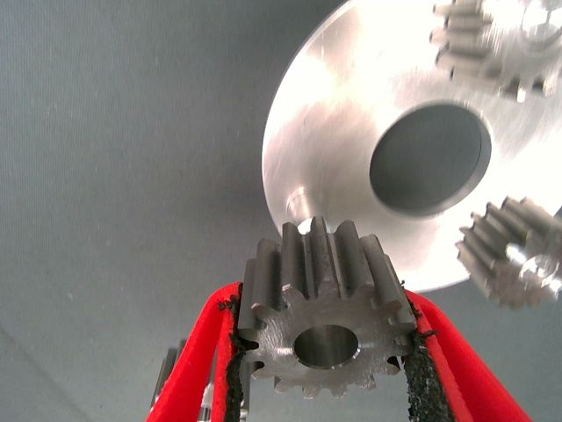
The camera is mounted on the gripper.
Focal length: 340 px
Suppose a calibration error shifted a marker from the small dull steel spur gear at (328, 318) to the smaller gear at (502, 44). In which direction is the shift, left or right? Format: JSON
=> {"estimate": "right"}
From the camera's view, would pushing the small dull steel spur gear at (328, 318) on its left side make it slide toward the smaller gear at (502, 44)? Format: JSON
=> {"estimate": "yes"}
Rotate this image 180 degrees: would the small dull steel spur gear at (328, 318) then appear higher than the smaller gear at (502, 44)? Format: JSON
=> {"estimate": "yes"}
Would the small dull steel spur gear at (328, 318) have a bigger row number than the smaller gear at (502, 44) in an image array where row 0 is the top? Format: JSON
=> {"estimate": "yes"}
